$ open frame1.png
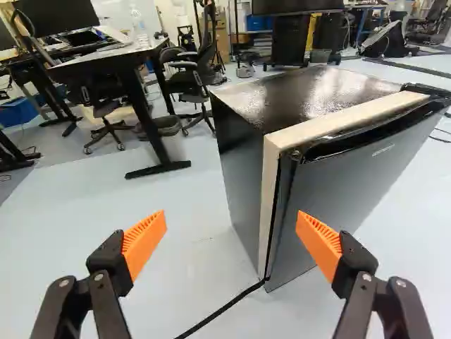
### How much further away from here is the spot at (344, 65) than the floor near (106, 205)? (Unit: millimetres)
2317

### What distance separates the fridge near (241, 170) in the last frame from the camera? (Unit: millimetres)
508

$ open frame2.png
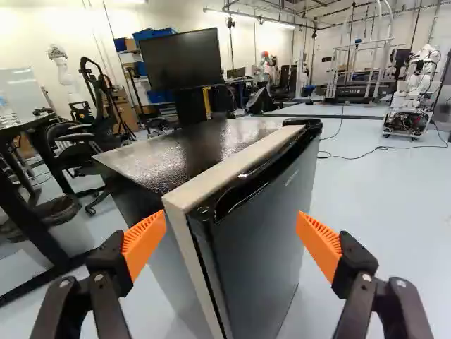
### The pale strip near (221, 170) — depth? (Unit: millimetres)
271

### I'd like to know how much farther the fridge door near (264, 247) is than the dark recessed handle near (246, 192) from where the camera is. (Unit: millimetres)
84

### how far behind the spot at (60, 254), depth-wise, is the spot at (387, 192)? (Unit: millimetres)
454

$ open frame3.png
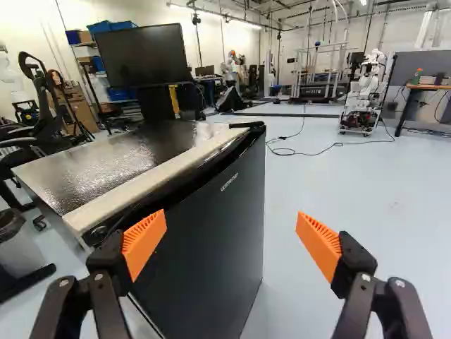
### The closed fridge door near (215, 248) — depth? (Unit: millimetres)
358

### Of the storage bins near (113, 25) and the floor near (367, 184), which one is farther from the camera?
storage bins

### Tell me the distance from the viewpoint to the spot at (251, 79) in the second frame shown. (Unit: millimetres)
6372

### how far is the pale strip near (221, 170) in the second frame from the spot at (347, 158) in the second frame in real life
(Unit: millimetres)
2272

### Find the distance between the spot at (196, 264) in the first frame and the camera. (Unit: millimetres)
892

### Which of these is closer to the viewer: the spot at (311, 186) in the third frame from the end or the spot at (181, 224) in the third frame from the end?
spot at (311, 186) in the third frame from the end

